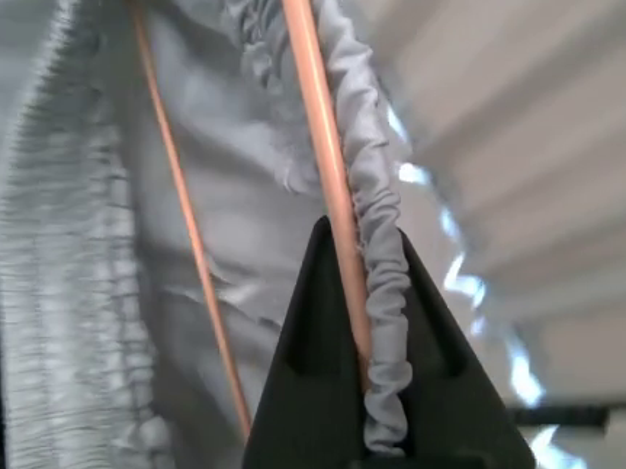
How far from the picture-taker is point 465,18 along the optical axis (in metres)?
1.35

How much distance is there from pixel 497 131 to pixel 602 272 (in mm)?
485

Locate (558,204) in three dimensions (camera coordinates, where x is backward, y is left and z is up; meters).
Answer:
(-1.314, -0.684, 0.085)

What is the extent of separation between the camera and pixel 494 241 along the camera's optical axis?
59.93 inches

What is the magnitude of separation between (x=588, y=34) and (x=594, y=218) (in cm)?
45.3

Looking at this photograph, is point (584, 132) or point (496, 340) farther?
point (496, 340)

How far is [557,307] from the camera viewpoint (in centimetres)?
134.4

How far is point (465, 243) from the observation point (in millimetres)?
1619

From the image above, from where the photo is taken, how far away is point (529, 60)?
1.23 m

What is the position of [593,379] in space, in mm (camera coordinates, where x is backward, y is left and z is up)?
(-1369, -824, -427)

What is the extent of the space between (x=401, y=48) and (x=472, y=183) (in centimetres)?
49.8

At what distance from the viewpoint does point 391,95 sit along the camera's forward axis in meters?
1.66

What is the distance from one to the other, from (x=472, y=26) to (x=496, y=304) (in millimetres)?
839

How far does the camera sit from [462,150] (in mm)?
1502

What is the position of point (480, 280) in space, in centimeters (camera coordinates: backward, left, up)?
(-154.0, -54.5, -15.2)

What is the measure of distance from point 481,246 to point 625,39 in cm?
71.7

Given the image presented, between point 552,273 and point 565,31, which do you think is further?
point 552,273

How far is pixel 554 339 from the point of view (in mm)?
1447

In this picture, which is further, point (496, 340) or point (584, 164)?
point (496, 340)

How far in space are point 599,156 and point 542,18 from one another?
1.216ft

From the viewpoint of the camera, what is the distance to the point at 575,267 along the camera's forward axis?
130.3cm
